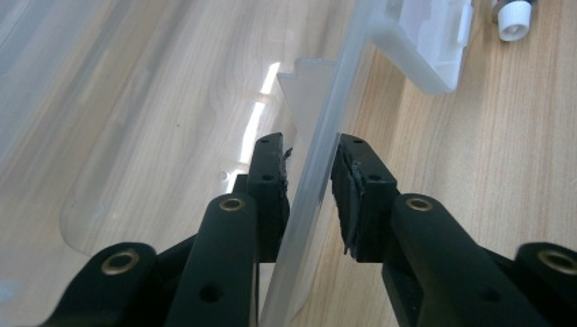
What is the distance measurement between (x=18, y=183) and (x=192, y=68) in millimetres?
152

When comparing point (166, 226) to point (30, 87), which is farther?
point (30, 87)

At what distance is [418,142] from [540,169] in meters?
0.06

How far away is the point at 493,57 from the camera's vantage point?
17.5 cm

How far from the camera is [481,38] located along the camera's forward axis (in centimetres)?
18.0

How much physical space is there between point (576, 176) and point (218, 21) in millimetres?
243

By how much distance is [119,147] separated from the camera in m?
0.21

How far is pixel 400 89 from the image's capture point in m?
0.18

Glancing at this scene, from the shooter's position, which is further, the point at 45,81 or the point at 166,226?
the point at 45,81

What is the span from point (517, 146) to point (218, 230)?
6.56 inches

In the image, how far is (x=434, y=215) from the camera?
71mm

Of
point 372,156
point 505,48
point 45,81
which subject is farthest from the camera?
point 45,81

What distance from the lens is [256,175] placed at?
0.09 m

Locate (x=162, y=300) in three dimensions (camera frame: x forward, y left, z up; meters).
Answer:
(0.062, 0.026, -0.029)

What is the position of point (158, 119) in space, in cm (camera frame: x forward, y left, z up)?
(20.8, 9.2, 3.1)

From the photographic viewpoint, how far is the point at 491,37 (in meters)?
0.18

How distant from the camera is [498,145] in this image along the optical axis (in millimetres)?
159

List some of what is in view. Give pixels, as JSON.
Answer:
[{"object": "clear plastic box", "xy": [320, 169]}]
